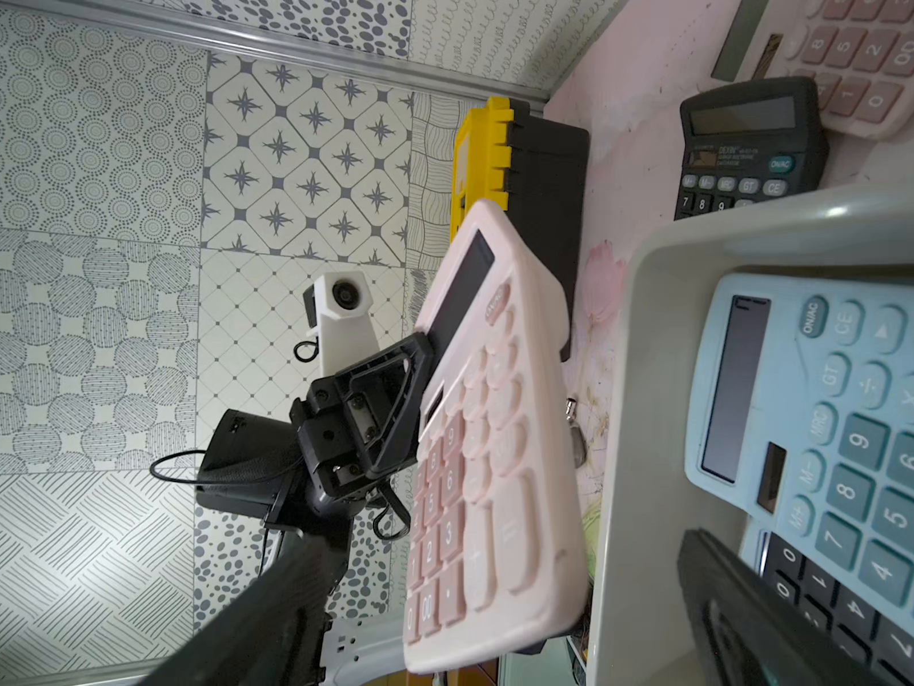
When laying out callouts, which side of the blue calculator near (872, 410), right or left, is farther from the gripper?
Answer:
right
To start with the rightmost of the two items in the image, which should the arm pick up, the pink calculator near (498, 573) or the black calculator near (753, 132)?
Answer:
the black calculator
Sweeping your eyes left to right across the picture, which one do you see second, the black calculator near (753, 132) or the pink calculator near (498, 573)?
Answer:
the black calculator
Ignoring the half of the frame that the blue calculator near (872, 410) is missing from, which half remains to look at, left or right?
Answer:
right
In a depth map coloured red for near and blue for far, would the pink calculator near (498, 573) be redder than the blue calculator near (872, 410)?
Answer:
yes
If depth is the z coordinate along the optical axis, pointing away from the lens, is the depth of the pink calculator near (498, 573) lower than that of the blue calculator near (872, 410)?
Answer:
yes
